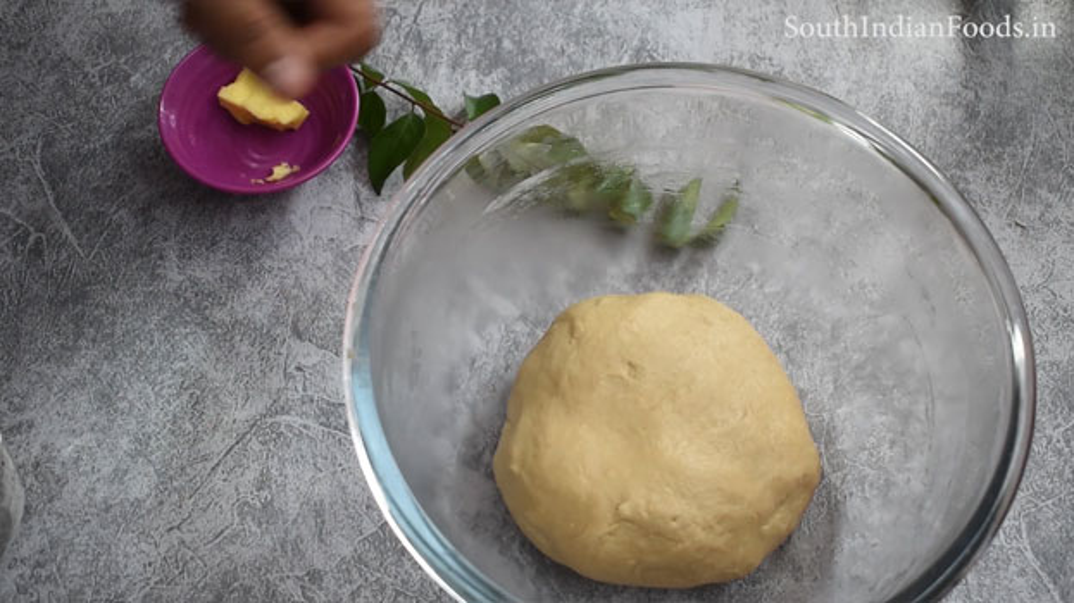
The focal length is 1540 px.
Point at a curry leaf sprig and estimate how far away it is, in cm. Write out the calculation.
Location: (524, 164)
Edges: (359, 112), (724, 226)
Span in the image = √((724 - 359)² + (226 - 112)²) = 382 px
Actual span ≈ 14.6 cm
Depth = focal length × actual span / span in the image = 1540 × 14.6 / 382 = 58.9 cm
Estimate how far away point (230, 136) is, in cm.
63.3
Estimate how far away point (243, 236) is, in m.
0.62
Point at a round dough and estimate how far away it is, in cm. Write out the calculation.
Location: (655, 441)
Edges: (511, 400), (814, 486)
Span in the image = √((814 - 511)² + (486 - 400)²) = 315 px
Actual span ≈ 11.1 cm
Depth = focal length × actual span / span in the image = 1540 × 11.1 / 315 = 54.3 cm
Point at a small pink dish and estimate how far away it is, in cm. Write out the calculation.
Location: (250, 143)
Edges: (157, 121), (352, 135)
Span in the image = √((352 - 157)² + (135 - 121)²) = 196 px
Actual span ≈ 7.9 cm
Depth = focal length × actual span / span in the image = 1540 × 7.9 / 196 = 62.1 cm
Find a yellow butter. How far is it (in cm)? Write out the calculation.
Location: (261, 104)
Edges: (221, 88), (304, 121)
Span in the image = √((304 - 221)² + (121 - 88)²) = 89 px
Actual span ≈ 3.6 cm
Depth = focal length × actual span / span in the image = 1540 × 3.6 / 89 = 62.3 cm
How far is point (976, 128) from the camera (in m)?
0.63
